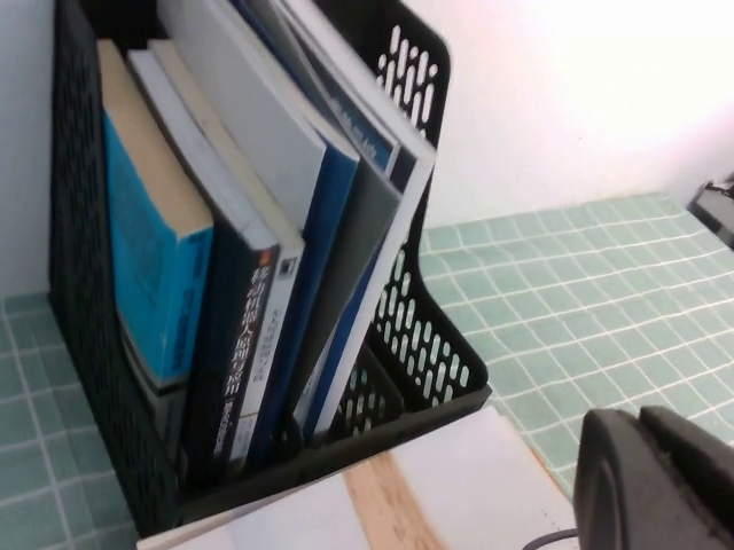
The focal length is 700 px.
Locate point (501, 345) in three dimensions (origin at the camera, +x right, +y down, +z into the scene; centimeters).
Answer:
(13.8, 6.6, 72.7)

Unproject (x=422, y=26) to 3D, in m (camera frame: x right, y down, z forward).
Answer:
(0.041, -0.198, 0.545)

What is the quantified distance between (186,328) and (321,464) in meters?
0.136

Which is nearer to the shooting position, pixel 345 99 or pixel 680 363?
pixel 345 99

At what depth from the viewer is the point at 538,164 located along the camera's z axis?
2.890ft

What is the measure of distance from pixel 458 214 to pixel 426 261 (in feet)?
0.341

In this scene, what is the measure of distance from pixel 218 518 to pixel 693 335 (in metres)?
0.652

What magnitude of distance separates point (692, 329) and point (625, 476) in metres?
0.847

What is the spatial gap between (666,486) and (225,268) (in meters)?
0.280

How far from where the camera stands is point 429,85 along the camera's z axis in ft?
1.813

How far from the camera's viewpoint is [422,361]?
23.55 inches

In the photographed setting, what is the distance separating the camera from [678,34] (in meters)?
0.836

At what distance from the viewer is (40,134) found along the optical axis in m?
0.486

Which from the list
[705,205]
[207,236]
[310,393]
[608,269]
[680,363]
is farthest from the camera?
[705,205]

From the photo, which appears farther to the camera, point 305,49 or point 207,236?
point 305,49

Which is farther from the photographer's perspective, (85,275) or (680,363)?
(680,363)

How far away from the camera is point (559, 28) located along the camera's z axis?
722 mm

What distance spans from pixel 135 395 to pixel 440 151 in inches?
17.91

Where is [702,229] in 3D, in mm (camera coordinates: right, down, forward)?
(504, -79, 1067)

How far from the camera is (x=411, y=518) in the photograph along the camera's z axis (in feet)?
1.506

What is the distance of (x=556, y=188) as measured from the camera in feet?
3.103

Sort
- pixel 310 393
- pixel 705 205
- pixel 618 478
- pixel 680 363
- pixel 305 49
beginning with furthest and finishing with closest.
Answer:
pixel 705 205, pixel 680 363, pixel 310 393, pixel 305 49, pixel 618 478

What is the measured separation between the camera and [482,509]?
482mm
